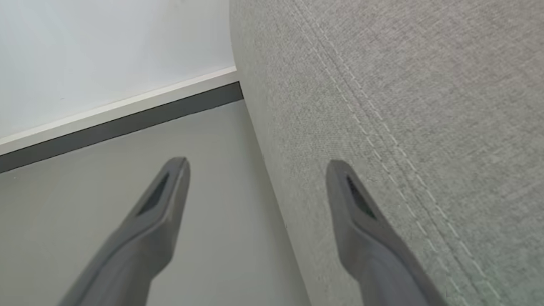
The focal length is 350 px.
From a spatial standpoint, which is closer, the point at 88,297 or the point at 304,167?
the point at 88,297

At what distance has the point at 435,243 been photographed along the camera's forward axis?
4.40 inches

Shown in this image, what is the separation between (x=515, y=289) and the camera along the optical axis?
9.5 centimetres

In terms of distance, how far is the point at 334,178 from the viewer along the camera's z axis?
0.320 ft

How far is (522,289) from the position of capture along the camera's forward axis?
3.69 inches

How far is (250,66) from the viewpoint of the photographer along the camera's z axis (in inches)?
10.08

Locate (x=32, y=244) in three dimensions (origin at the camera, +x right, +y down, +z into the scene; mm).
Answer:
(-356, 136, 496)

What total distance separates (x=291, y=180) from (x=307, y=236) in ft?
0.10

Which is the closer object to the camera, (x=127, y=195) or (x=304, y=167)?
(x=304, y=167)

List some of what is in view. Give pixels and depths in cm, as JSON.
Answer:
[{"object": "seat", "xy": [484, 41], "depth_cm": 13.1}]

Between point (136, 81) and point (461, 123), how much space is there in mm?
528

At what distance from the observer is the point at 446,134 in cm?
12.1

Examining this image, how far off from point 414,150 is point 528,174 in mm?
35

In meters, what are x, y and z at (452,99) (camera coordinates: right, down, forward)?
(0.065, -0.019, 0.126)

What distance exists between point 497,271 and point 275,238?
37.7cm

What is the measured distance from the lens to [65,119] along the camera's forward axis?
562mm

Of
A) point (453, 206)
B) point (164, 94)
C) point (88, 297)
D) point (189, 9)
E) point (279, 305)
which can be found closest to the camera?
point (88, 297)

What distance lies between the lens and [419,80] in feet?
0.45
